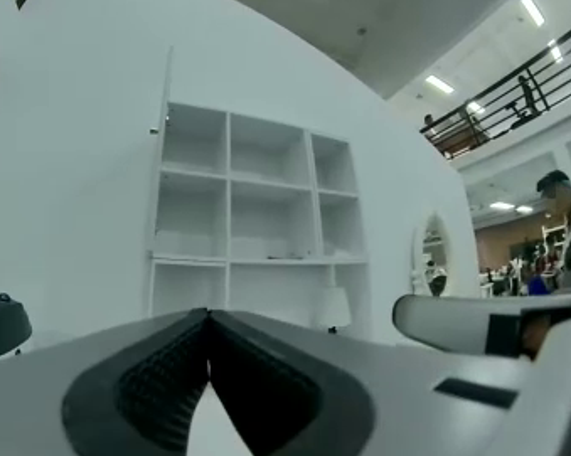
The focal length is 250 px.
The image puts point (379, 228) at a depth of 1.74 m.
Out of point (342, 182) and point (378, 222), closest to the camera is point (342, 182).
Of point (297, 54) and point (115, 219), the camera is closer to point (115, 219).
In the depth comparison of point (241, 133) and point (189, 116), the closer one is point (189, 116).
